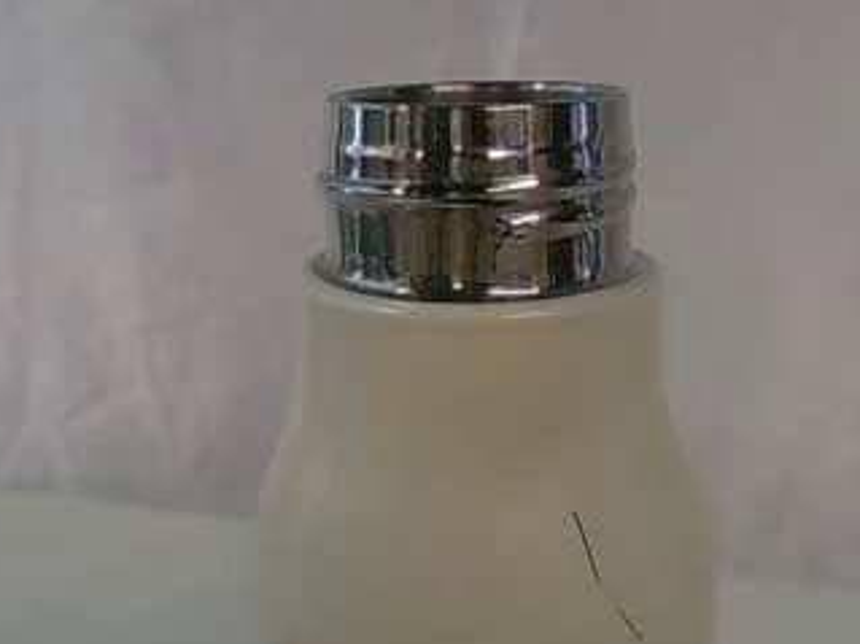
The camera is 9 in above the work surface.
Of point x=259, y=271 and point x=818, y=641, point x=259, y=271 is higher.
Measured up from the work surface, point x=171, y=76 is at 9 in.
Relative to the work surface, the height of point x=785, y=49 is 9 in.
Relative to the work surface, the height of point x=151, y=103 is 8 in.
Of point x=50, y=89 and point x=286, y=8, point x=286, y=8 is higher.
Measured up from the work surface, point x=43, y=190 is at 6 in.
